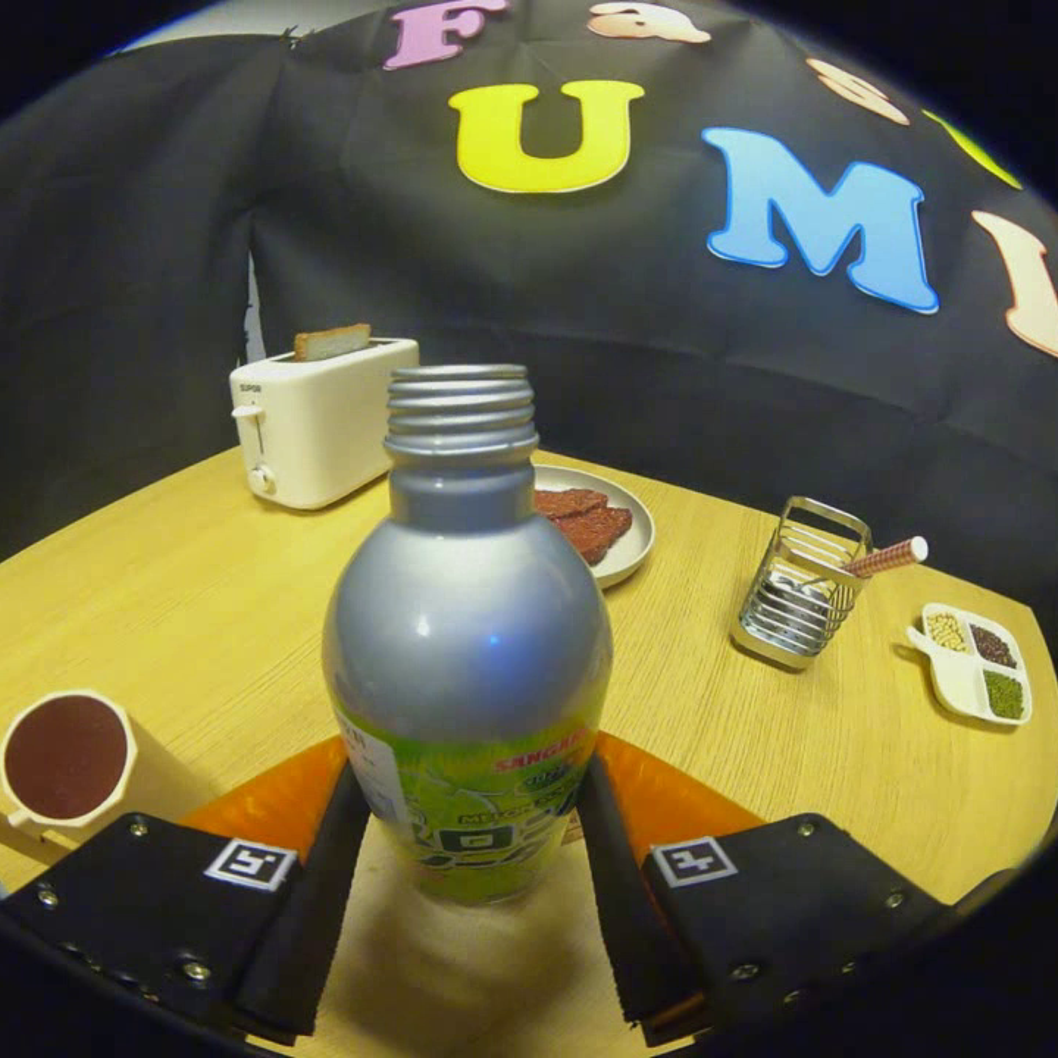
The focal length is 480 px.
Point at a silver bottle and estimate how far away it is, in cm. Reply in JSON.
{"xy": [468, 631], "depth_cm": 7.8}
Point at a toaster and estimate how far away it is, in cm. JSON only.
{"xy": [318, 420], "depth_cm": 42.1}
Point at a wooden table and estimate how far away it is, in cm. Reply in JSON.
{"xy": [175, 588], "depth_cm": 34.7}
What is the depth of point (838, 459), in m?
0.45
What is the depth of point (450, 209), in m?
0.56
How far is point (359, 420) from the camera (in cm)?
46.8
